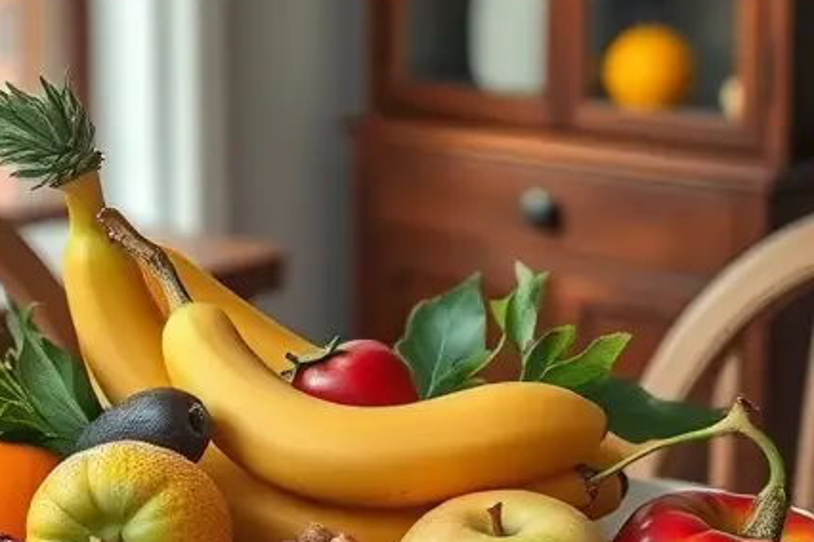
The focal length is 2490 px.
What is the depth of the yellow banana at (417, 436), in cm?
113.1
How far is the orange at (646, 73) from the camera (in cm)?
326.4
